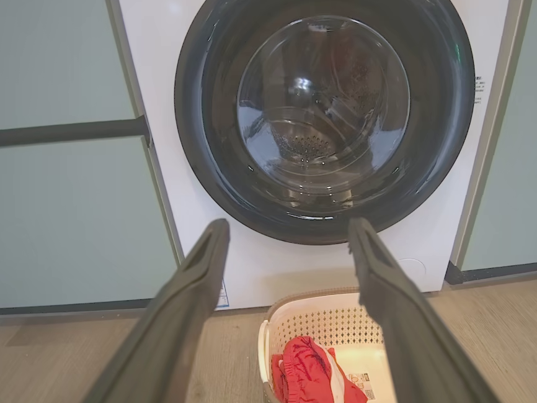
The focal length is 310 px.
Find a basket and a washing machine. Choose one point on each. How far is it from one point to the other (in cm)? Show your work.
Basket: at (323, 315), depth ≈ 61.3 cm
Washing machine: at (315, 76), depth ≈ 50.4 cm
Offset in the image plane ≈ 44.0 cm
Depth offset = 61.3 - 50.4 = 10.9 cm
Total distance = √(offset in the image plane² + depth offset²) = √(44.0² + 10.9²) = 45.3 cm
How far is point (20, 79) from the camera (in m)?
0.459
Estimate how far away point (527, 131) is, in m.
0.572
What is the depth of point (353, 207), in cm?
57.8
